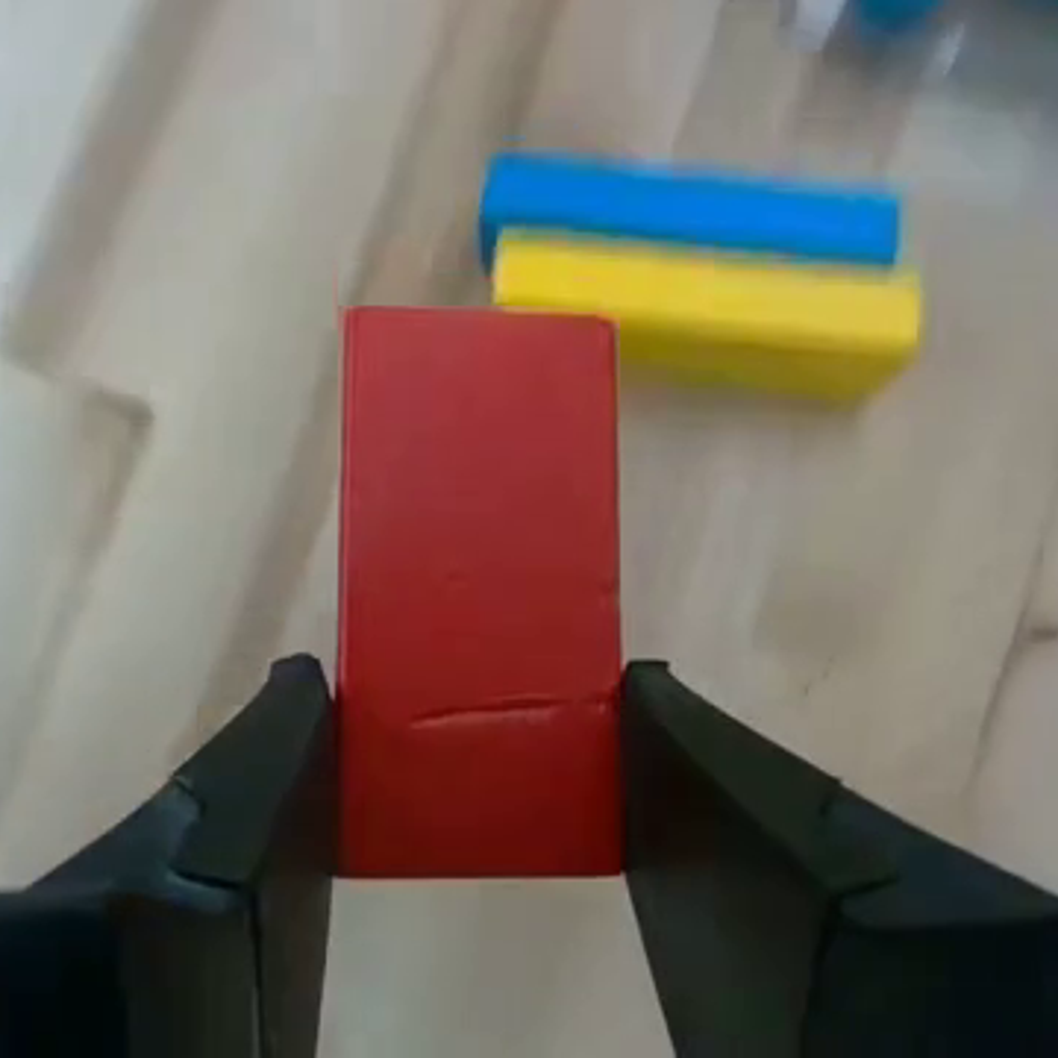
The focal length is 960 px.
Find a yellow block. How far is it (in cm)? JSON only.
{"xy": [747, 321], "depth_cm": 16.9}
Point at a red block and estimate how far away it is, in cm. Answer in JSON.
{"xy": [480, 504], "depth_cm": 9.9}
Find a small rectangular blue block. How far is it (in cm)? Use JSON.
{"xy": [598, 195], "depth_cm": 17.6}
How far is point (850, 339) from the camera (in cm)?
16.6
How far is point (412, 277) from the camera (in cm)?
20.5
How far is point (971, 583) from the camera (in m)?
0.179
